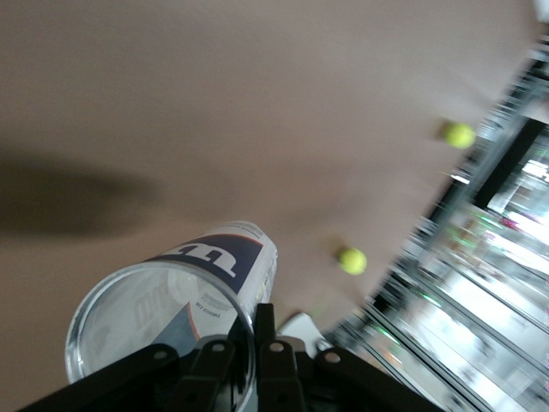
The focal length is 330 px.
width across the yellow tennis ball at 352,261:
73 millimetres.
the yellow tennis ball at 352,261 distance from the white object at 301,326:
232 millimetres.
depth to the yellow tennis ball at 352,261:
874 millimetres.
